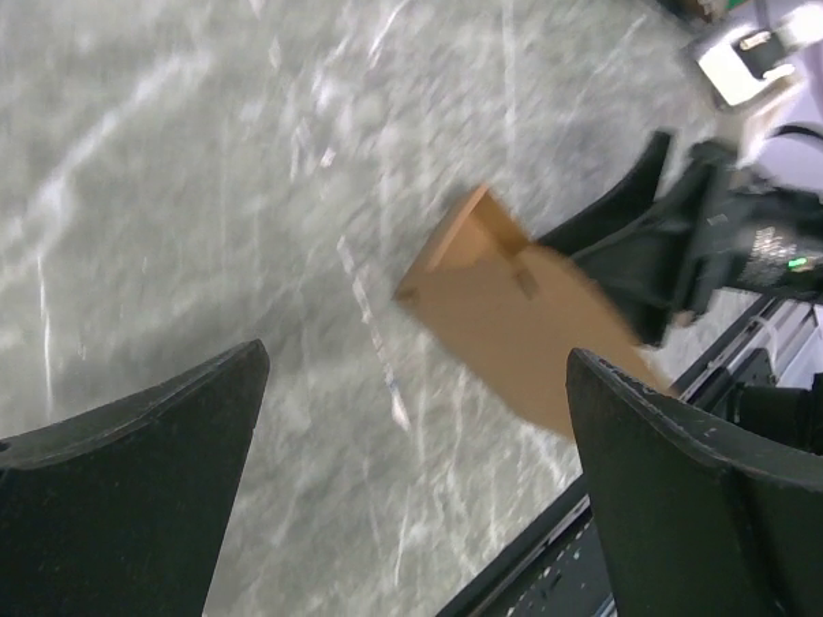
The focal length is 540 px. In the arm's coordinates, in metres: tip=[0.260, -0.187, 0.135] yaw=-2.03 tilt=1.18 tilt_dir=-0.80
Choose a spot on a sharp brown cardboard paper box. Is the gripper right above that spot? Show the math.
Sharp brown cardboard paper box: pixel (508, 303)
Going straight down, the gripper lands at: (253, 366)
Offset right in the image ≈ 0.093 m
Offset up in the image ≈ 0.030 m
Image right, in the arm's axes = (cos(yaw), sin(yaw)) = (cos(-2.03), sin(-2.03)) = (-0.443, -0.896)
Image up, in the arm's axes = (-sin(yaw), cos(yaw)) = (0.896, -0.443)
Move = offset right · image right + offset up · image up = 0.093 · (-0.443, -0.896) + 0.030 · (0.896, -0.443) = (-0.014, -0.097) m
New position = tip + move = (0.260, -0.187) + (-0.014, -0.097) = (0.246, -0.284) m
Distance to move = √((-0.014)² + (-0.097)²) = 0.098 m
Lined up (within 0.02 m)? 0.098 ≥ 0.02, so no
